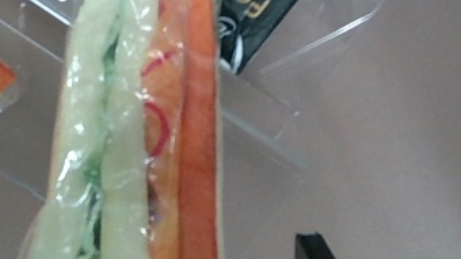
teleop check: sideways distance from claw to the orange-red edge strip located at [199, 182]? Best guess: 15 millimetres to the right.
